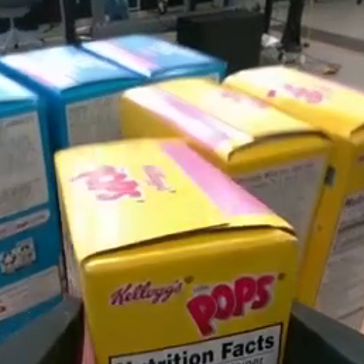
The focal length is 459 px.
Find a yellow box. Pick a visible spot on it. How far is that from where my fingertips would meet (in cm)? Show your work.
Where the fingertips would meet: pixel (186, 322), depth ≈ 11.0 cm
Yellow box: pixel (177, 309), depth ≈ 8.7 cm
Forward = object depth - fingertip depth = 8.7 - 11.0 = -2.3 cm
Right of the fingertips ≈ -0.4 cm
Down from the fingertips ≈ -0.6 cm
Total distance = √(forward² + right² + down²) = √((-2.3)² + (-0.4)² + (-0.6)²) = 2.4 cm
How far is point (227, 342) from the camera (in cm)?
9.3
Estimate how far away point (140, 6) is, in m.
3.317
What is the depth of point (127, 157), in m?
0.118
